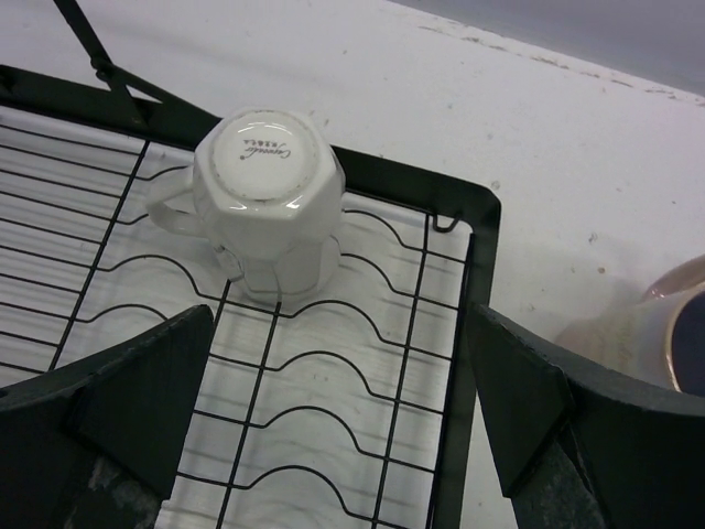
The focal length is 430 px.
1. To reach the white cup @ (x=264, y=198), does the black dish rack @ (x=479, y=276) need to go left or right, judging by the image?
left
2. With respect to the camera, is the white cup @ (x=264, y=198) moved farther or closer when it's brought to the black dish rack @ (x=479, y=276)?
farther
